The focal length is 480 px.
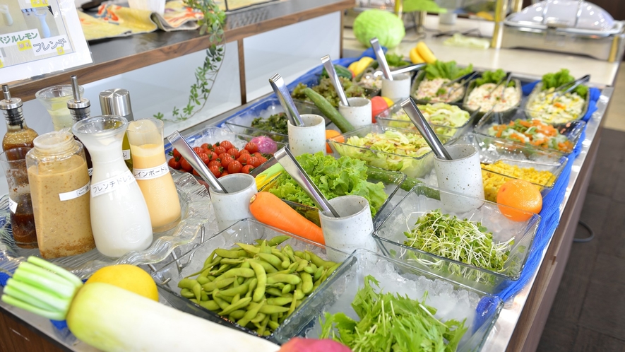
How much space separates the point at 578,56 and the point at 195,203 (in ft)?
8.18

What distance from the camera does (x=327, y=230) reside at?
1.03 meters

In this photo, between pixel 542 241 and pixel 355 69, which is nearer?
pixel 542 241

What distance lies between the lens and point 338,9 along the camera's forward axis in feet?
7.54

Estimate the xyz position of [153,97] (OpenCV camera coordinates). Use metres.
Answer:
(-0.58, -0.28, 1.74)

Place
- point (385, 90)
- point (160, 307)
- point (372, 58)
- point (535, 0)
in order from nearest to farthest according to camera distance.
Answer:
point (160, 307) < point (385, 90) < point (372, 58) < point (535, 0)

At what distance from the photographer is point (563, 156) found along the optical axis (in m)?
1.45

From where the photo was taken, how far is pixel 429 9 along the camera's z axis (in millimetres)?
3117

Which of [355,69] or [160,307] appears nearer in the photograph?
[160,307]

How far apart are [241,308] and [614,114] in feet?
15.3

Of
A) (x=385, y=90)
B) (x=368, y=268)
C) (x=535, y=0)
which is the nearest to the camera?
(x=368, y=268)

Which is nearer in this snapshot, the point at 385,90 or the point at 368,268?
the point at 368,268

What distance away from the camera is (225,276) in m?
0.90

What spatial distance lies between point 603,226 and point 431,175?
188 centimetres

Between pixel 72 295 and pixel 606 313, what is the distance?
222cm

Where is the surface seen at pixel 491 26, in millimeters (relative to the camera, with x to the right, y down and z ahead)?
(1202, -1005, 3225)

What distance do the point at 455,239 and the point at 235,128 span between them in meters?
0.93

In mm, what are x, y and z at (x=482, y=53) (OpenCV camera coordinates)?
(1004, -723, 2826)

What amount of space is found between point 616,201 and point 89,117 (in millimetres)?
3175

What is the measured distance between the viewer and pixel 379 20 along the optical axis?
277 centimetres

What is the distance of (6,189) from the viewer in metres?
1.27

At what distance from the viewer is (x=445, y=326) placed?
82 centimetres

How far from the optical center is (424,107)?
6.27ft
